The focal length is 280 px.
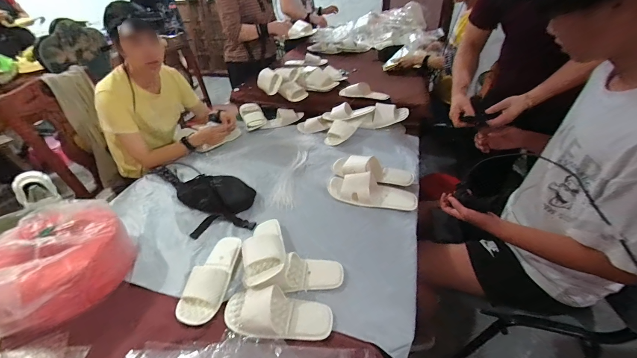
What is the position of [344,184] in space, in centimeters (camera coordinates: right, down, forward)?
(8.2, 1.8, 87.2)

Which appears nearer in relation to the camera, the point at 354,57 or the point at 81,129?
the point at 81,129

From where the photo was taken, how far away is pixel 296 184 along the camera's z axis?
0.93 m

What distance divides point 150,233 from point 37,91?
80.8cm

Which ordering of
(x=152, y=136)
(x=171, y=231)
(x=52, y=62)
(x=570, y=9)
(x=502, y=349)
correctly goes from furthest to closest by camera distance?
(x=52, y=62)
(x=152, y=136)
(x=502, y=349)
(x=171, y=231)
(x=570, y=9)

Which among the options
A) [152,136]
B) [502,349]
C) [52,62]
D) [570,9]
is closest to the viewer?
[570,9]

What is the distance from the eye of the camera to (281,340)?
0.55 meters

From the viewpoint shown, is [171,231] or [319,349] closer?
[319,349]

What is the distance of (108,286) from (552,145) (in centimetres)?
107.7

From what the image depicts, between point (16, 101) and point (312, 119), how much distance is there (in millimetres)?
1086

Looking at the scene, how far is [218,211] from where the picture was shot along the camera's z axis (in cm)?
82.9

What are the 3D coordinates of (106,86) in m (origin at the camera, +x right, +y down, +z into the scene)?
(-0.735, -0.320, 0.972)

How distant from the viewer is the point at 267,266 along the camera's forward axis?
2.121ft

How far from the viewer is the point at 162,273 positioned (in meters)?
0.70

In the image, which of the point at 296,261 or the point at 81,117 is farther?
the point at 81,117

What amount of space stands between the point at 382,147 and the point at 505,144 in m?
0.39

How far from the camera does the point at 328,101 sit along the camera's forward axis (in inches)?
49.09

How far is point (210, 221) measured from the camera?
0.82 meters

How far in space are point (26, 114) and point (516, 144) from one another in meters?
1.72

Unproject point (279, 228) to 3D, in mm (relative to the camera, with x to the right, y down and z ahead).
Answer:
(-108, 136, 772)

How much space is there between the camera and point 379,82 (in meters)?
1.37

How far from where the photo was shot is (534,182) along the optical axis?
2.427 ft

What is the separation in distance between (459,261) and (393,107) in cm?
61.3
